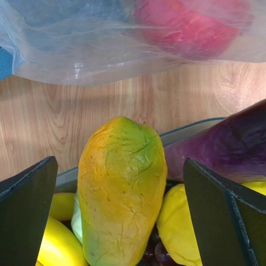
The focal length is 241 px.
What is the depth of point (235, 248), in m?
0.082
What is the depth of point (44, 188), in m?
0.127
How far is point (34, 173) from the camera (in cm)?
11.4
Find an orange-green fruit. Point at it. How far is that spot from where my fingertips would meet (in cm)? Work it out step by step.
Where the fingertips would meet: at (120, 166), depth ≈ 14.9 cm
Orange-green fruit: at (120, 189), depth ≈ 15.1 cm
Ahead = object depth - fingertip depth = 15.1 - 14.9 = 0.2 cm
Right of the fingertips ≈ 0.0 cm
Down from the fingertips ≈ 1.5 cm
Straight-line distance = √(ahead² + right² + down²) = √(0.2² + 0.0² + 1.5²) = 1.5 cm
